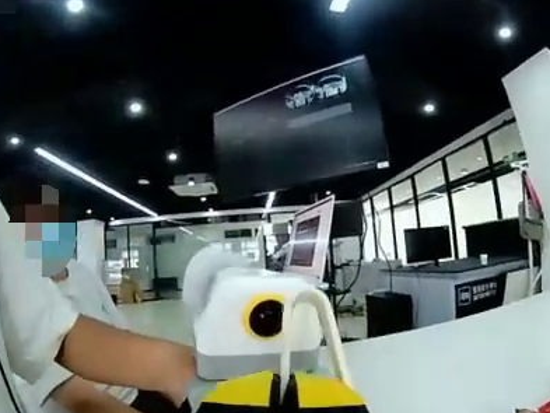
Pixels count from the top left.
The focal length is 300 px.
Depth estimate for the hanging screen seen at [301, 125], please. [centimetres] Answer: 86.7 centimetres
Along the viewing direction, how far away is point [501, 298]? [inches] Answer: 69.5 inches
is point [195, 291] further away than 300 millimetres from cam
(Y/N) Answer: N
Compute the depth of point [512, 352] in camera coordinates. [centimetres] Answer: 34.5 centimetres
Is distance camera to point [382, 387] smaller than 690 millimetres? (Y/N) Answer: Y
